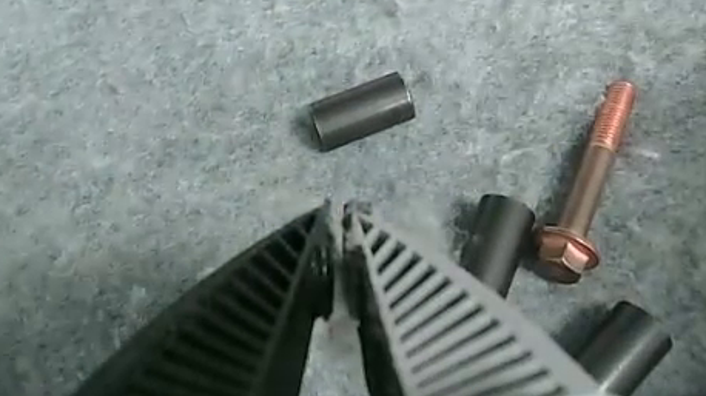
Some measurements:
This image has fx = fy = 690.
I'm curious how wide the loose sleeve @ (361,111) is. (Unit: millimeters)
17

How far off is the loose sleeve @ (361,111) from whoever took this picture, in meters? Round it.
0.23

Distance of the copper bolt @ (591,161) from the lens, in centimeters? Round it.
22

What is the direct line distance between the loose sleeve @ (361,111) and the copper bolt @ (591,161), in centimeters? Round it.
7

